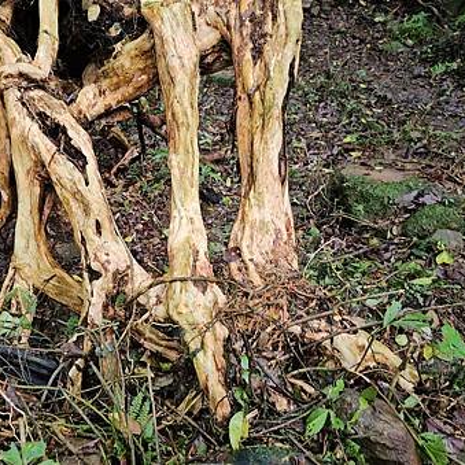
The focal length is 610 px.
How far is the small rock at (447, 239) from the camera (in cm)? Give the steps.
Edges: (431, 236), (463, 241)
Real span ≈ 22.5 cm
Apparent span = sqrt((463 - 431)^2 + (241 - 236)^2) = 32 px
Depth = focal length * real span / apparent span = 610 * 22.5 / 32 = 428.9 cm
